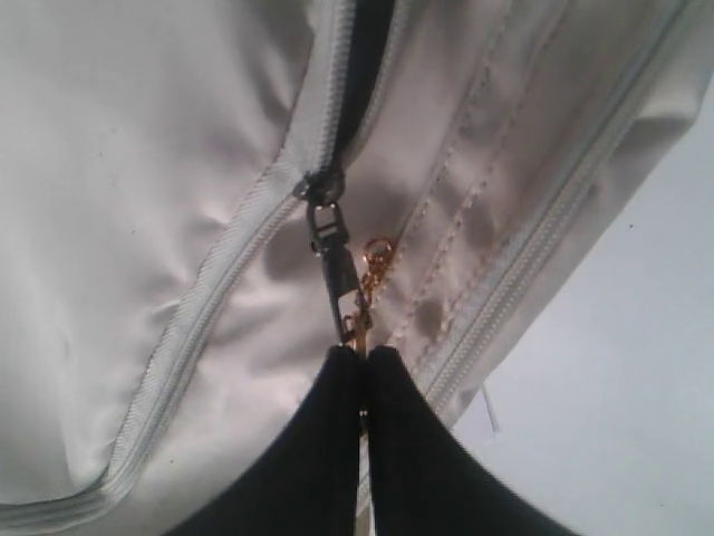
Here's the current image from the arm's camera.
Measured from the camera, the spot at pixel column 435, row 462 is 0.075 metres away.
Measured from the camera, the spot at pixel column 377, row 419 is 0.090 metres away.
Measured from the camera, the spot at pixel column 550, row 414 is 0.283 metres away.
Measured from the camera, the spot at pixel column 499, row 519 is 0.061 metres away.
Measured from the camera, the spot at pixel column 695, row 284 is 0.246 metres away.
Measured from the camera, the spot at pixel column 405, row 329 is 0.145 metres away.
